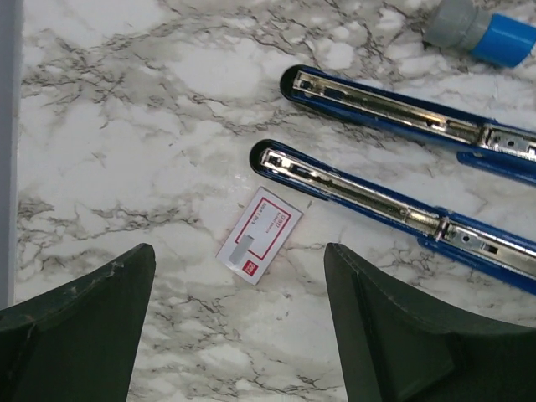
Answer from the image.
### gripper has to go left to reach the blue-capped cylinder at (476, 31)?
No.

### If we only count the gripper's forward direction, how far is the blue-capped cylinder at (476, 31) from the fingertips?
157 mm.

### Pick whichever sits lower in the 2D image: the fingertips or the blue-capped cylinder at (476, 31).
The fingertips.

